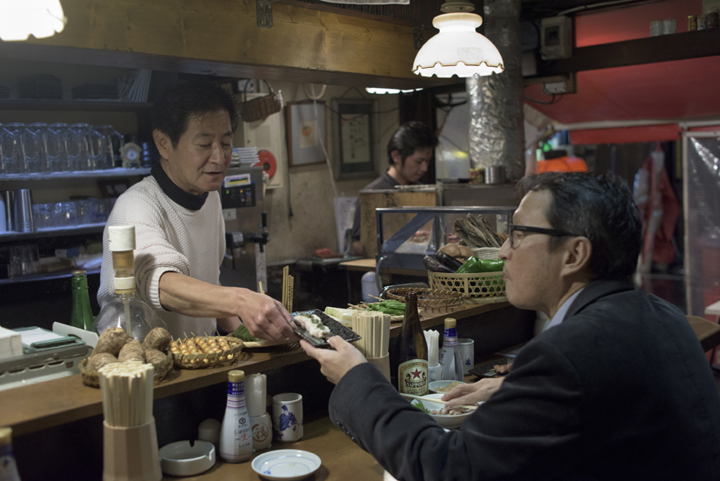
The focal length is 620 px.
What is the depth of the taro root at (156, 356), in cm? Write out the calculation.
Edge pixels: (145, 356), (167, 356)
Physical size ~ 5.7 cm
Size in the image = 167 - 145 = 22 px
Distance = focal length * physical size / size in the image = 620 * 5.7 / 22 = 160.6 cm
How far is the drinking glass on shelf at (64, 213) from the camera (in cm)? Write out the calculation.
Edge pixels: (66, 201), (66, 226)
Physical size ~ 19.0 cm
Size in the image = 226 - 201 = 25 px
Distance = focal length * physical size / size in the image = 620 * 19.0 / 25 = 471.2 cm
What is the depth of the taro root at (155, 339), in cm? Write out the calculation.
Edge pixels: (143, 340), (171, 340)
Physical size ~ 8.0 cm
Size in the image = 171 - 143 = 28 px
Distance = focal length * physical size / size in the image = 620 * 8.0 / 28 = 177.1 cm
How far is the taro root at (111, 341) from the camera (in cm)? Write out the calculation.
Edge pixels: (117, 327), (91, 356)
Physical size ~ 10.9 cm
Size in the image = sqrt((117 - 91)**2 + (356 - 327)**2) = 39 px
Distance = focal length * physical size / size in the image = 620 * 10.9 / 39 = 173.3 cm
